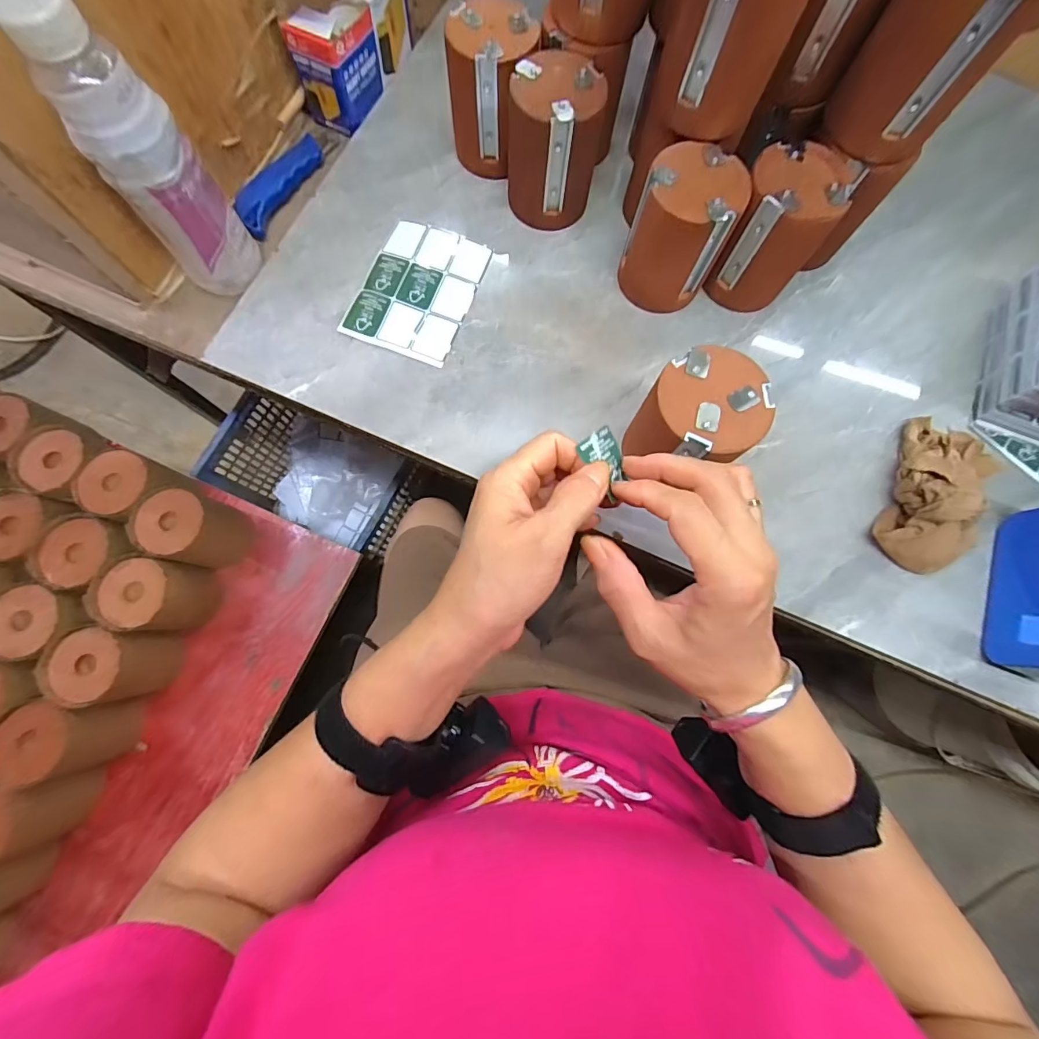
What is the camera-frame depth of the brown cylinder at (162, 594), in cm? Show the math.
Opposite edges: (85, 594), (222, 597)
Physical size parallel to the image plane ≈ 16.8 cm
Size in pixels = √((222 - 85)² + (597 - 594)²) = 137 px
Focal length ≈ 450 px
Depth = focal length × physical size / size in pixels = 450 × 16.8 / 137 = 55.2 cm
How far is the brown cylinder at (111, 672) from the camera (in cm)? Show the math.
Opposite edges: (34, 676), (187, 647)
Physical size parallel to the image plane ≈ 18.3 cm
Size in pixels = √((187 - 34)² + (676 - 647)²) = 156 px
Depth = focal length × physical size / size in pixels = 450 × 18.3 / 156 = 52.8 cm
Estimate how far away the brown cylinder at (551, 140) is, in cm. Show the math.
Opposite edges: (557, 49), (551, 230)
Physical size parallel to the image plane ≈ 16.4 cm
Size in pixels = √((557 - 551)² + (230 - 49)²) = 181 px
Depth = focal length × physical size / size in pixels = 450 × 16.4 / 181 = 40.8 cm
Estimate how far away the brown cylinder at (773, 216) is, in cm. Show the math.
Opposite edges: (816, 142), (748, 312)
Physical size parallel to the image plane ≈ 15.8 cm
Size in pixels = √((816 - 748)² + (312 - 142)²) = 183 px
Depth = focal length × physical size / size in pixels = 450 × 15.8 / 183 = 38.9 cm
